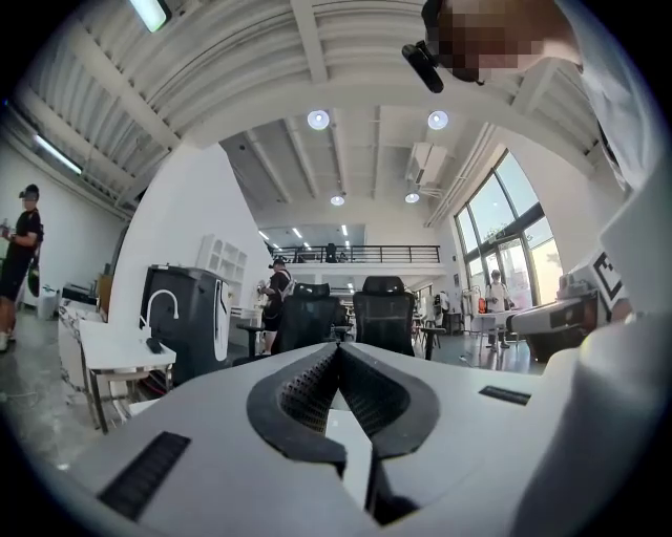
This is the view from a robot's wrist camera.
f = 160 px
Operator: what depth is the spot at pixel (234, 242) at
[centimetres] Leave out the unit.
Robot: 307.6
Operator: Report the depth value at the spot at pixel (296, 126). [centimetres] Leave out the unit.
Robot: 423.8
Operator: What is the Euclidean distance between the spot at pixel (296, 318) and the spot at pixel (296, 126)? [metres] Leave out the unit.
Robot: 6.060
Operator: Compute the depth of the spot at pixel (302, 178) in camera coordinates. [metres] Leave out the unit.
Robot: 6.535
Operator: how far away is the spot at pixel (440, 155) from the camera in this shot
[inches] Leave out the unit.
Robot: 148.7
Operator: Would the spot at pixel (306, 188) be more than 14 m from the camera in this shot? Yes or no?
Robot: No
